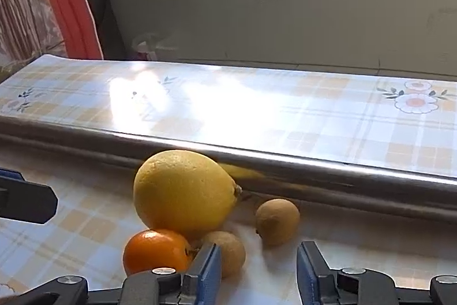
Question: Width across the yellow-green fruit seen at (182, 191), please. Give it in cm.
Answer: Probably around 6.1 centimetres.

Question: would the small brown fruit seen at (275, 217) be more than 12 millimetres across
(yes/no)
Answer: Yes.

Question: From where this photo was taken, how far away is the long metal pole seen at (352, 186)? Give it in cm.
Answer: I'd estimate 25.6 centimetres.

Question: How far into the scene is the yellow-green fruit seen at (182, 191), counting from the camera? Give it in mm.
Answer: Estimated at 242 millimetres.

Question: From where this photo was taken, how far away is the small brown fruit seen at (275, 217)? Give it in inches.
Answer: Its depth is about 9.8 inches.

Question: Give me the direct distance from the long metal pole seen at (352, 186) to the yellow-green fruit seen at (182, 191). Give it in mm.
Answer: 100 millimetres

